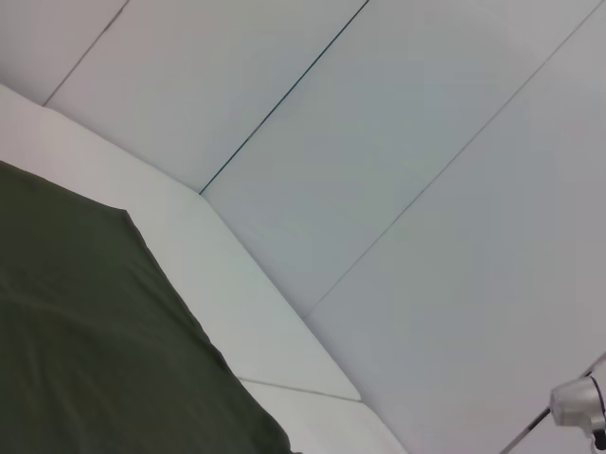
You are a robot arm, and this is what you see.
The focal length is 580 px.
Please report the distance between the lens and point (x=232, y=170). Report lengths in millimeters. 1213 mm
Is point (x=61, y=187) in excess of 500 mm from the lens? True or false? true
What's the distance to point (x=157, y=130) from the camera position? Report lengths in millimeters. 1071 mm
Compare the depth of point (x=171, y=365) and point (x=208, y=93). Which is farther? point (x=208, y=93)
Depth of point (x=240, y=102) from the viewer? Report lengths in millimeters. 1142 mm
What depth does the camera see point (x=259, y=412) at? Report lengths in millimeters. 579 mm
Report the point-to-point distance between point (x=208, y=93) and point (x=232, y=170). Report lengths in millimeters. 187 mm
